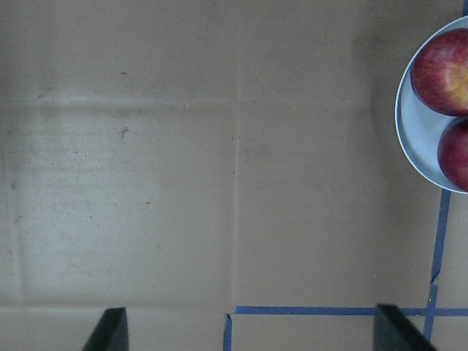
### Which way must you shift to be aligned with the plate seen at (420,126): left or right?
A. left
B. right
B. right

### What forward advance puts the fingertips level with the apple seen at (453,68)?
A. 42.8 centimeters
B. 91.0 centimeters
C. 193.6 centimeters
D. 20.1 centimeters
D. 20.1 centimeters

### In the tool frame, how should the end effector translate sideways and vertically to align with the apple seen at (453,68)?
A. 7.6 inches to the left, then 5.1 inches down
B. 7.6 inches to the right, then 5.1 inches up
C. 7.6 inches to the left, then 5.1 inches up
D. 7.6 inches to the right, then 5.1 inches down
B. 7.6 inches to the right, then 5.1 inches up

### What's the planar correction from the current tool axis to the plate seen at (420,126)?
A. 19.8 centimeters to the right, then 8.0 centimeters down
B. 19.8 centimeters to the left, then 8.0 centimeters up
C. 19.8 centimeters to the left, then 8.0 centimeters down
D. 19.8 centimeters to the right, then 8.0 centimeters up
D. 19.8 centimeters to the right, then 8.0 centimeters up

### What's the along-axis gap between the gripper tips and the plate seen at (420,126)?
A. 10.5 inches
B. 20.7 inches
A. 10.5 inches

